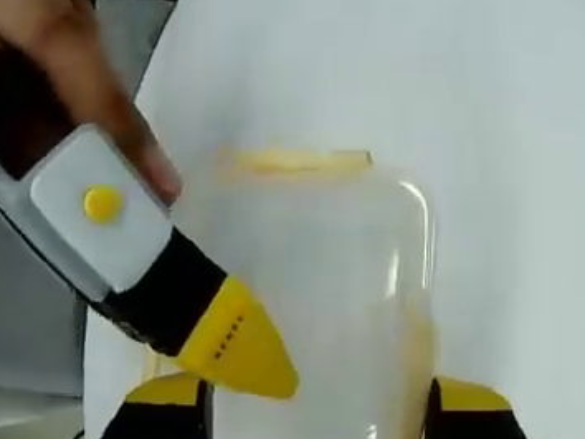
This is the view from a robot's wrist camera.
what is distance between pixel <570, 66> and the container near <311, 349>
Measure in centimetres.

Approximately 26.3 cm.

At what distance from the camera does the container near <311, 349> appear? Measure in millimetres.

Roughly 190 mm from the viewpoint.

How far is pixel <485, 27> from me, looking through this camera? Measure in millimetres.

Around 202 mm.

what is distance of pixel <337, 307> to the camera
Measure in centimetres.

Somewhere near 19.2 cm.

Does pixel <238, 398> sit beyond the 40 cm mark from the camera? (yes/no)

No.

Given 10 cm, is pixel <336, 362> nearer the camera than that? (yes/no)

No.

